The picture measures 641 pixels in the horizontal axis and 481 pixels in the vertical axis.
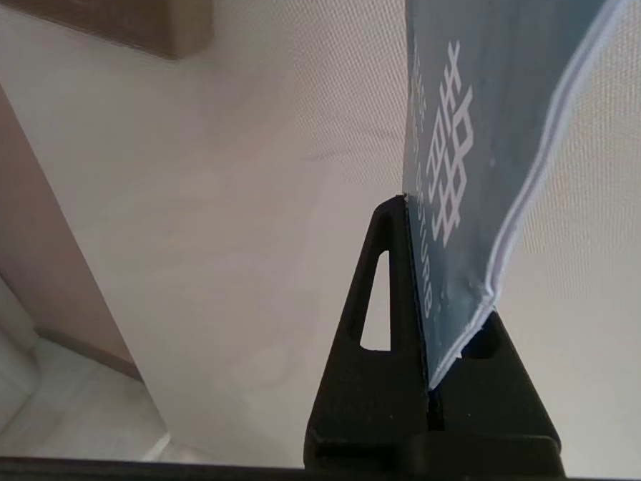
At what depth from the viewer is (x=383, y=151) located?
7.99 inches

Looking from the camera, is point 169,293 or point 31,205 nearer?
point 169,293

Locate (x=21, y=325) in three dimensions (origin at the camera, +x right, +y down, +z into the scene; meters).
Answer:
(-0.538, 0.153, 0.883)

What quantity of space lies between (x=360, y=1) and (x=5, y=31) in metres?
0.161

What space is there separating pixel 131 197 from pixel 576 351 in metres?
0.292

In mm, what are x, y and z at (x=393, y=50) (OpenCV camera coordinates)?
(26, -69, 166)

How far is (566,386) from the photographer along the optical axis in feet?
1.042

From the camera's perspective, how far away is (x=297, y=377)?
0.448m

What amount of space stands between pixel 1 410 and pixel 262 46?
0.960 m

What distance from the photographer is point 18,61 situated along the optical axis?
225 millimetres

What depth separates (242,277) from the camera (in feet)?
1.068

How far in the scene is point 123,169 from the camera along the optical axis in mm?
267

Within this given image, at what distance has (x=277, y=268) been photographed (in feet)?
0.992

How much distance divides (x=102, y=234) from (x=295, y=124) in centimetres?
19.4

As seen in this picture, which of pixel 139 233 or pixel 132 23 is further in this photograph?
pixel 139 233

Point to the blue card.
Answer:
[477,122]

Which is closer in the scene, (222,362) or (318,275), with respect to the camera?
(318,275)

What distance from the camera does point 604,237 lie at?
203 millimetres
